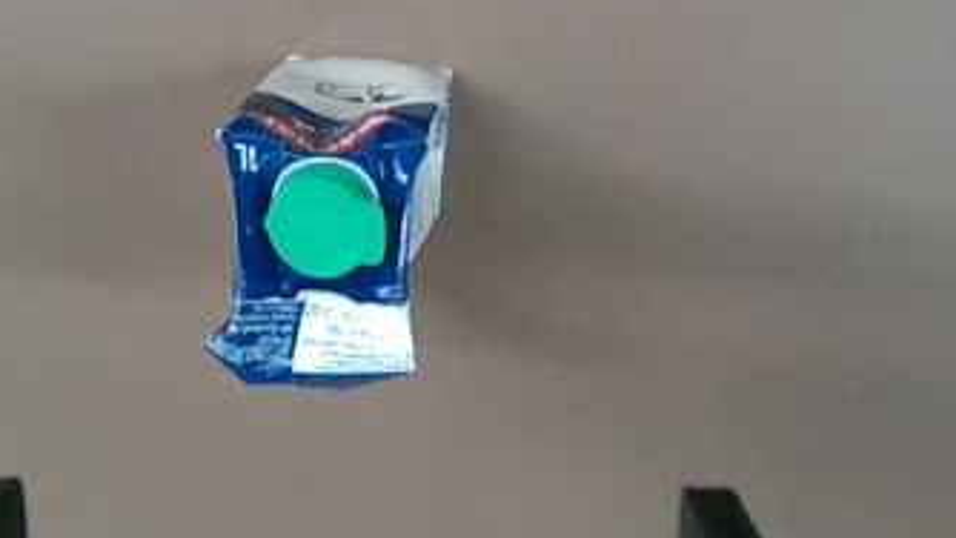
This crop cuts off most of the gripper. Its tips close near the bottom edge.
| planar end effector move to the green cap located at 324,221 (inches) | left by 0.7, up by 0.5 |
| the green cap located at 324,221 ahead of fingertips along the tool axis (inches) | 5.6 |
